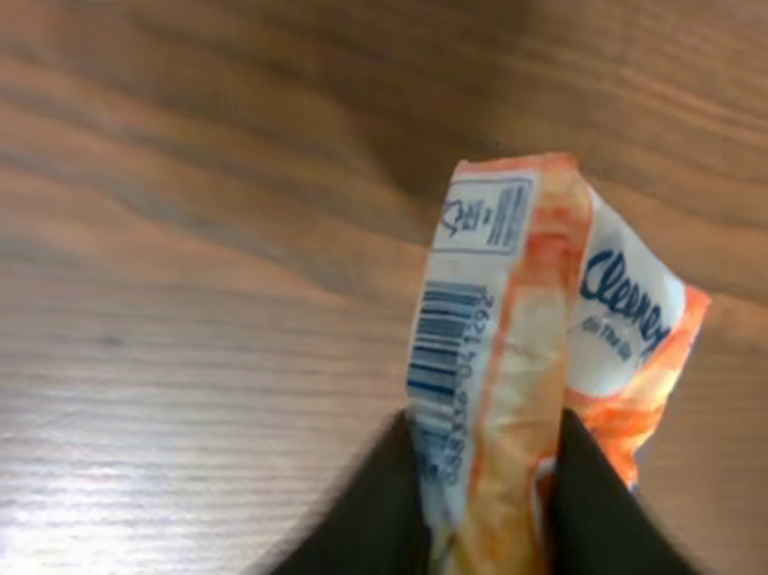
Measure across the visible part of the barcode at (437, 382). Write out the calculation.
Actual size ≈ 2.0 cm
Endpoints: (425, 451), (455, 284)
Size in the image = √((455 − 425)² + (451 − 284)²) = 170 px
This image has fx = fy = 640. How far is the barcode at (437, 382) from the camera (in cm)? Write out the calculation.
Depth = focal length × actual size ÷ size in the image = 640 × 2.0 ÷ 170 = 7.5 cm
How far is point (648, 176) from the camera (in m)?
0.227
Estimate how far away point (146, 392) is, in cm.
16.6
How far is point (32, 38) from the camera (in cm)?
15.1
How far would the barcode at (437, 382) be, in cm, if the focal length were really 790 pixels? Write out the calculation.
Depth = focal length × actual size ÷ size in the image = 790 × 2.0 ÷ 170 = 9.3 cm
